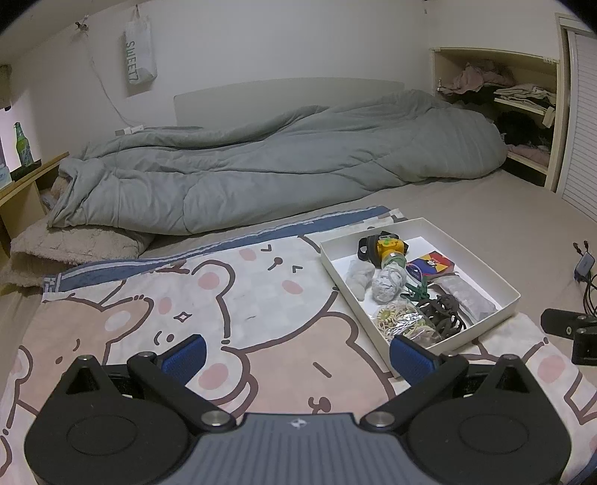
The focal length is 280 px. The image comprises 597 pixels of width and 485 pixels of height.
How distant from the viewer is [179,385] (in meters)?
0.07

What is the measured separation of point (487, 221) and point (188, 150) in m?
1.00

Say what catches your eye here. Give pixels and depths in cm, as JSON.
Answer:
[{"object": "bear-print blanket", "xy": [224, 298], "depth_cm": 51.4}, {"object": "grey duvet", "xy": [280, 164], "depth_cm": 78.0}, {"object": "pillow", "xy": [75, 246], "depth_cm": 53.8}]

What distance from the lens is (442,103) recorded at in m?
1.10

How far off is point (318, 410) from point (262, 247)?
37.4cm

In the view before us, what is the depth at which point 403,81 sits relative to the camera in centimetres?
117.5

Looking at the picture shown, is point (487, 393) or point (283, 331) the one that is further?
point (283, 331)

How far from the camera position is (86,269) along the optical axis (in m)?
0.54

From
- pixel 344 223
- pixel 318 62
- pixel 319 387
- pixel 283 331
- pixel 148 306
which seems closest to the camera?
pixel 319 387

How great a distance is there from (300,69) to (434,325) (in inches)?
47.68

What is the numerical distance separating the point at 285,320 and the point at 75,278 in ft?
1.77

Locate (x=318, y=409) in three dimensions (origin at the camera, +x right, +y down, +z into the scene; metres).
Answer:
(0.025, 0.173, 0.325)

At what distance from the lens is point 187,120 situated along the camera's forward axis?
1001mm

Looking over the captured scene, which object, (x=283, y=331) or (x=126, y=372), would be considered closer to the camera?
(x=126, y=372)

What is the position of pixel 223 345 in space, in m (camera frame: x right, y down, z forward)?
(-0.121, 0.116, 0.425)

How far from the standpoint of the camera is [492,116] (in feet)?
3.54

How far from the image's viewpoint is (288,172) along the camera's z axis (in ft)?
2.56

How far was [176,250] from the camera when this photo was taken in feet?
2.29
